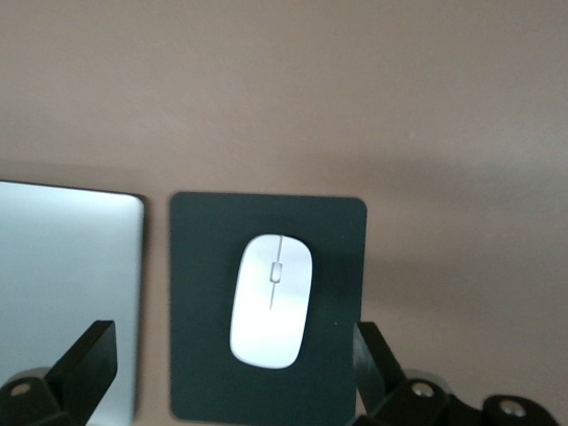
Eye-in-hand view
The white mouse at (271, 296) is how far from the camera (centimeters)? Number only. 31.8
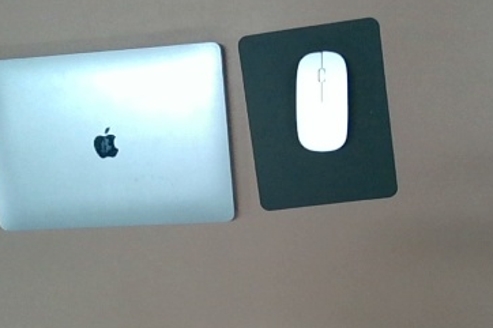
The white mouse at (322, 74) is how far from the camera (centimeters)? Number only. 59.3
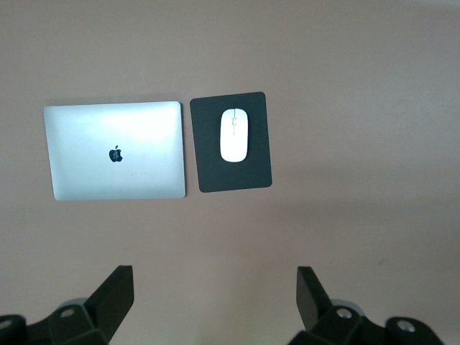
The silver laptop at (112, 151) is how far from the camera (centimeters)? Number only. 61.3
